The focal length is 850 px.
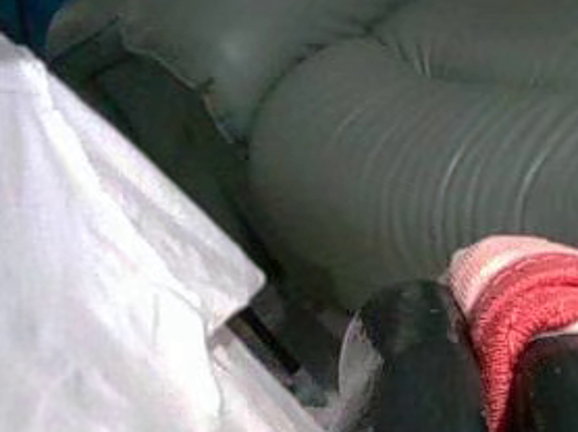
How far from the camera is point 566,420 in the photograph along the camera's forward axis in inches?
2.49

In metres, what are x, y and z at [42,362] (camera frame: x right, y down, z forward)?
(-0.148, 0.090, 0.532)

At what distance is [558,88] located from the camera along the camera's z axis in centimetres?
86.0

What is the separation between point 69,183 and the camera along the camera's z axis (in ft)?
2.14

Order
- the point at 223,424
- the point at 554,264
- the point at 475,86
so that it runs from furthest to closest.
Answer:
1. the point at 475,86
2. the point at 223,424
3. the point at 554,264

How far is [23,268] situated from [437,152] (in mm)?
430

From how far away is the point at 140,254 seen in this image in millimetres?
675

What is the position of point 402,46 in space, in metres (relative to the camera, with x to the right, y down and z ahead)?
(0.139, -0.206, 1.032)

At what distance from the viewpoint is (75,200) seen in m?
0.65

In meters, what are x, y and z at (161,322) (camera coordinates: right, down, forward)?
(-0.096, 0.082, 0.658)

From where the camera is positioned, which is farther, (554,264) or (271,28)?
(271,28)

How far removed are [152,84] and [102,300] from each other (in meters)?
0.50

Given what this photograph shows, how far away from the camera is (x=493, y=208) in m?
0.77

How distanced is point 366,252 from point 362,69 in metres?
0.22

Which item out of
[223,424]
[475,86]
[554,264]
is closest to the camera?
[554,264]

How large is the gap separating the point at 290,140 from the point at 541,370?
899 mm

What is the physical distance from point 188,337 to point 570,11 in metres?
0.60

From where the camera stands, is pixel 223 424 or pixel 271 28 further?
pixel 271 28

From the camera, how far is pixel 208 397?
0.68 meters

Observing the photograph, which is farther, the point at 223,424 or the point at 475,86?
the point at 475,86

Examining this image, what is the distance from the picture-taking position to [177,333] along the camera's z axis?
2.186 feet

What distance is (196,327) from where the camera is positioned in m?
0.68

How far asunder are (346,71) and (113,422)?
0.54m
